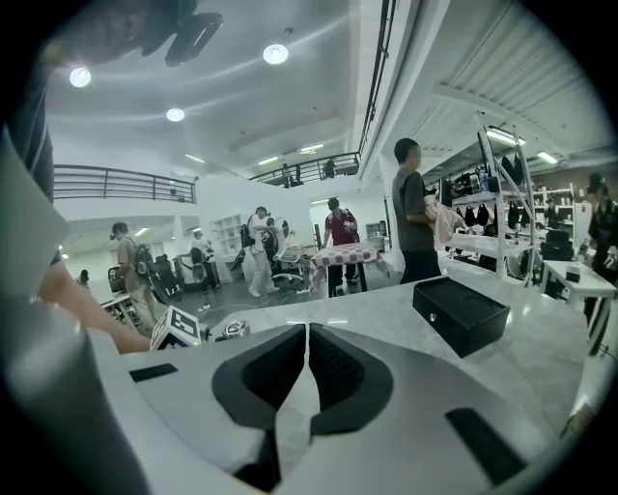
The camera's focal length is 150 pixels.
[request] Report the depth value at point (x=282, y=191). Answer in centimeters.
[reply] Around 388.5 cm.
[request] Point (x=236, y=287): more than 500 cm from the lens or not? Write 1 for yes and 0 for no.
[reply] 0
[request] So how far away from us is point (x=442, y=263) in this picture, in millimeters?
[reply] Somewhere near 1713 mm.
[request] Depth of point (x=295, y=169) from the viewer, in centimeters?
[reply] The camera is 528.9 cm from point (x=295, y=169).
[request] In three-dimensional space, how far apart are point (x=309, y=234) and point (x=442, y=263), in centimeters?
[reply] It's about 302.8 cm.
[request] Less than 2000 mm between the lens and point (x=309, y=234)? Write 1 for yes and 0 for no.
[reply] 0
